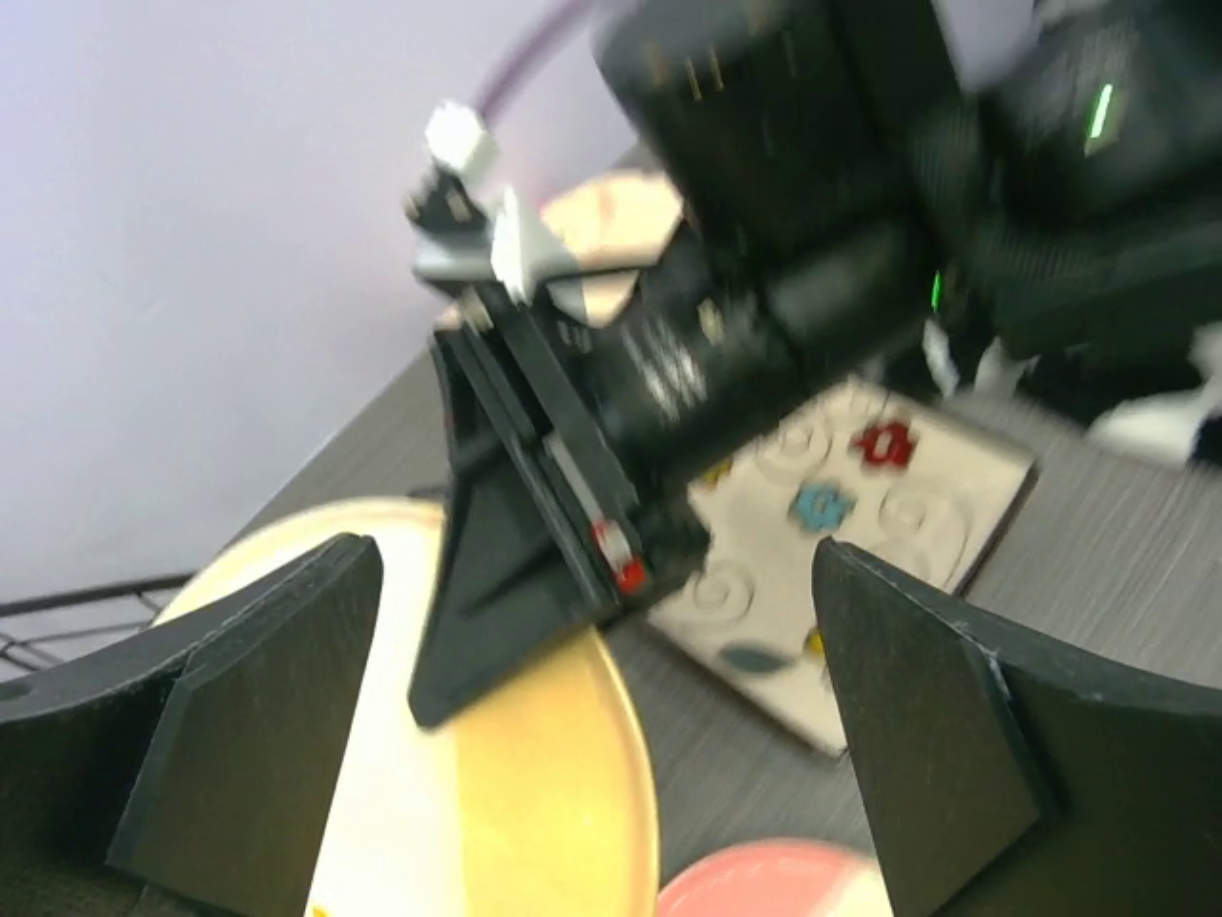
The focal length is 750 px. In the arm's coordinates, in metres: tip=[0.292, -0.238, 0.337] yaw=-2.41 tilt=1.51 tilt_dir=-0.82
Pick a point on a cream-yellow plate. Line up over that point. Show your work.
Cream-yellow plate: pixel (520, 810)
Going straight down, the gripper lands at: (797, 834)
Gap right in the image ≈ -0.060 m
Gap up in the image ≈ -0.024 m, after correcting for the viewing angle (in raw pixels, the point is above the landing spot)
Image right, in the arm's axes = (cos(yaw), sin(yaw)) = (cos(-2.41), sin(-2.41)) = (-0.744, -0.668)
Image up, in the arm's axes = (-sin(yaw), cos(yaw)) = (0.668, -0.744)
Move = gap right * image right + gap up * image up = -0.060 * (-0.744, -0.668) + (-0.024) * (0.668, -0.744) = (0.029, 0.058) m
Goal = tip + move = (0.292, -0.238) + (0.029, 0.058) = (0.321, -0.180) m
Length of the move = sqrt(0.029^2 + 0.058^2) = 0.065 m
Lined up before moving (within 0.02 m)? 0.065 >= 0.02, so no
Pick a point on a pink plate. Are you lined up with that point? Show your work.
Pink plate: pixel (770, 877)
Going straight down, the gripper lands at: (797, 834)
Gap right in the image ≈ -0.016 m
Gap up in the image ≈ -0.021 m
Image right, in the arm's axes = (cos(yaw), sin(yaw)) = (cos(-2.41), sin(-2.41)) = (-0.744, -0.668)
Image up, in the arm's axes = (-sin(yaw), cos(yaw)) = (0.668, -0.744)
Move = gap right * image right + gap up * image up = -0.016 * (-0.744, -0.668) + (-0.021) * (0.668, -0.744) = (-0.002, 0.026) m
Goal = tip + move = (0.292, -0.238) + (-0.002, 0.026) = (0.290, -0.212) m
Length of the move = sqrt((-0.002)^2 + 0.026^2) = 0.026 m
Lined up (within 0.02 m)? 0.026 >= 0.02, so no
